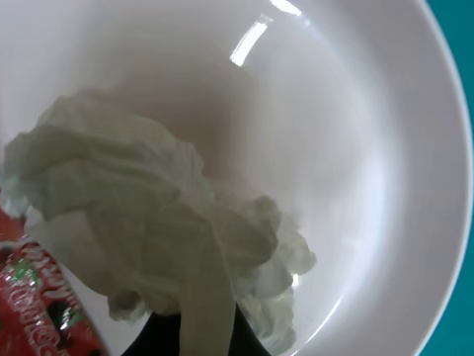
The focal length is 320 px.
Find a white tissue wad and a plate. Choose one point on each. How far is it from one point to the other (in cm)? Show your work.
White tissue wad: pixel (181, 248), depth ≈ 8.4 cm
Plate: pixel (306, 87), depth ≈ 9.1 cm
Gap in the image plane ≈ 5.7 cm
Depth gap = 9.1 - 8.4 = 0.7 cm
Distance = √(gap in the image plane² + depth gap²) = √(5.7² + 0.7²) = 5.7 cm
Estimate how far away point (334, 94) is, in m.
0.090
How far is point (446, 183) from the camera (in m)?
0.083
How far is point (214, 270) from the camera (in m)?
0.082
